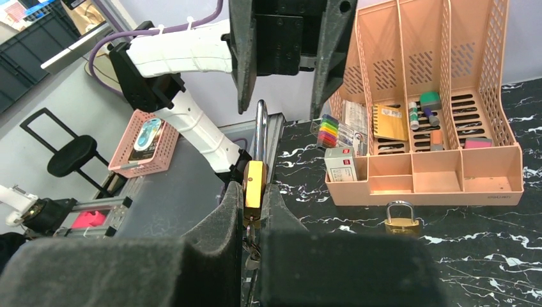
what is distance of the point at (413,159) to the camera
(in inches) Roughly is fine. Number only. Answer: 21
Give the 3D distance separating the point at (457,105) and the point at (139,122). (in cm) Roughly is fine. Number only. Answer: 108
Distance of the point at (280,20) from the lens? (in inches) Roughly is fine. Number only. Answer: 9
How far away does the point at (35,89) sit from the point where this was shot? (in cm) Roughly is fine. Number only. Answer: 199
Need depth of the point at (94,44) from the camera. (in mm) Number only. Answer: 851
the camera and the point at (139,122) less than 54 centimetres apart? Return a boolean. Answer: false
